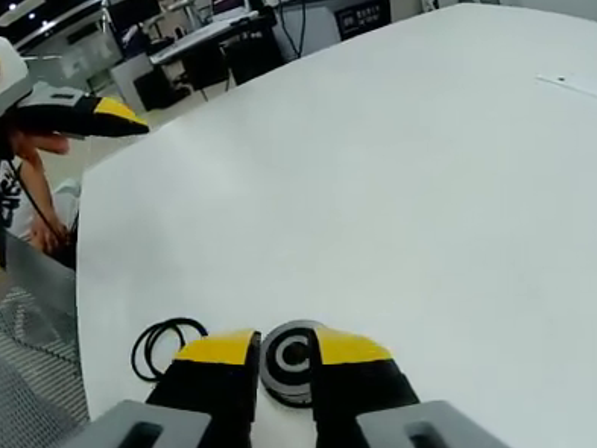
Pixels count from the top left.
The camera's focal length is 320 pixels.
How far does the point at 116,304 sit from the point at 505,97 (inches)? Roughly is fine. Use a full sentence.
Answer: The point at 505,97 and the point at 116,304 sit about 17 in from each other.
Estimate the camera's range to the point at 245,181. [inches] Roughly is fine. Use a full sentence.
Answer: The camera is separated from the point at 245,181 by 12 in.
Which is further off, the point at 505,97 or the point at 243,254? Use a full sentence.
Answer: Seen from the camera, of the point at 505,97 and the point at 243,254 the further one is the point at 505,97.
I need the depth offset of the point at 327,8 relative to the point at 385,252, please. [inches] Roughly is fine. Use a full sentence.
Answer: The depth of the point at 327,8 exceeds that of the point at 385,252 by 59 in.
Is the point at 53,63 at a shallower depth than the point at 116,304? Reply YES or NO.
Answer: NO
